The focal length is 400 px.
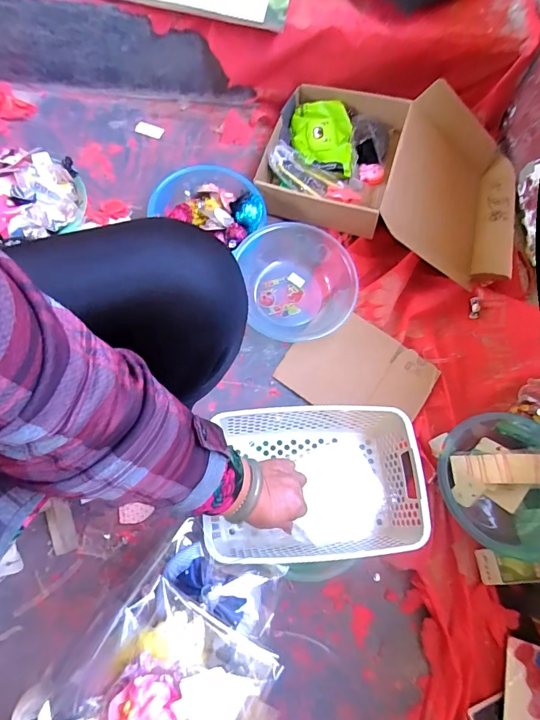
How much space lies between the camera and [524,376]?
0.806m

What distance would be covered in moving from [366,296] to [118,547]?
62.9cm

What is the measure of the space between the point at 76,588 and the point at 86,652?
9.42 inches

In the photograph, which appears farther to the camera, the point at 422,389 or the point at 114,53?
the point at 114,53

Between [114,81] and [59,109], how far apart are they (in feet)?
0.504

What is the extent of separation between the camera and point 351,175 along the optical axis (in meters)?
0.874

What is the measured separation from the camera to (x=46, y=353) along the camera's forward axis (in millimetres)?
215

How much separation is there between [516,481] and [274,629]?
46.7 cm

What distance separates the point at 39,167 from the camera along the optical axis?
0.762 metres

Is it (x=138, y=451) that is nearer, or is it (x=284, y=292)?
(x=138, y=451)

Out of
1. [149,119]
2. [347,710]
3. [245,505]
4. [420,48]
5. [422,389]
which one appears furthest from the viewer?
[149,119]

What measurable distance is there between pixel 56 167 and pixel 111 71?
32.7 centimetres

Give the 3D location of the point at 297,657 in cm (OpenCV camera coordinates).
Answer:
(4.2, 44.9, 60.9)

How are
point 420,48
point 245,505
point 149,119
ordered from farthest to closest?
point 149,119 > point 420,48 > point 245,505

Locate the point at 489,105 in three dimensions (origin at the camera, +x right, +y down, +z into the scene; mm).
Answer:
(518, -599, 951)

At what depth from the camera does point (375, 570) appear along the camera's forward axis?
65.9 cm

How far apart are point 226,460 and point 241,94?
884 mm

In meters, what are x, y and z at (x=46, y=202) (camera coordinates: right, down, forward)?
(-0.418, -0.293, 0.752)

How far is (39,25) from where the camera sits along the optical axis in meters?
0.836

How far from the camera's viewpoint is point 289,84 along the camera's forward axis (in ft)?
2.948

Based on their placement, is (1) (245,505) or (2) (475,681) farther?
(2) (475,681)

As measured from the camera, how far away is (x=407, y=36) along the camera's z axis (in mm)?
826

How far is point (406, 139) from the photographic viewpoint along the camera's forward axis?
0.834 metres
